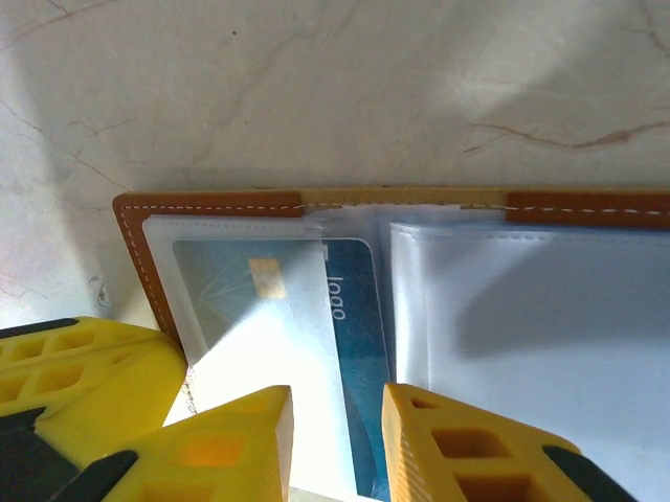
### To center the gripper's aim on the dark blue credit card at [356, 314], which vertical direction in the camera picture?
Up.

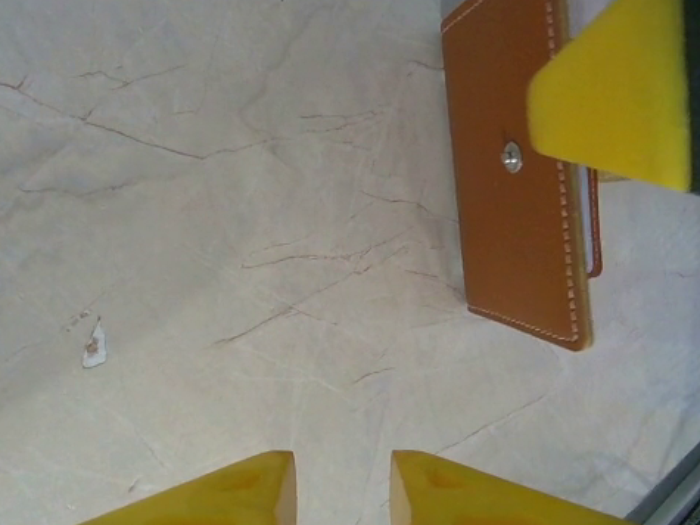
### To center the gripper's aim on the metal snap at [509, 157], which vertical direction in the camera picture?
Up.

